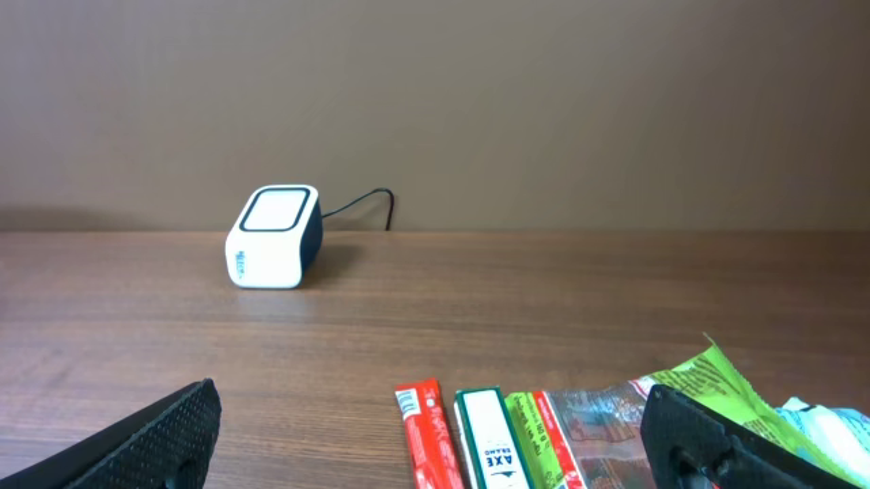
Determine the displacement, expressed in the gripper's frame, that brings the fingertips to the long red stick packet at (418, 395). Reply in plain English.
Using the gripper's own axes, the move from the fingertips to the long red stick packet at (418, 395) is 0.011 m left, 0.177 m down and 0.188 m forward.
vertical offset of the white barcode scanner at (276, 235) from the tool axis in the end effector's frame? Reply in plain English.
The up/down offset of the white barcode scanner at (276, 235) from the tool axis, in the tool frame, is 0.126 m down.
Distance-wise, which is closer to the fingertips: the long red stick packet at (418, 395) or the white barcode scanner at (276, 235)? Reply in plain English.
When the long red stick packet at (418, 395) and the white barcode scanner at (276, 235) are compared by distance to the fingertips, the closer is the long red stick packet.
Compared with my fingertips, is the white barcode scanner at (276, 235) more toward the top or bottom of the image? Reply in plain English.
The white barcode scanner at (276, 235) is closer to the top edge than the fingertips.
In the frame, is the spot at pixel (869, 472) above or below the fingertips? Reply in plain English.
The spot at pixel (869, 472) appears below the fingertips in the frame.
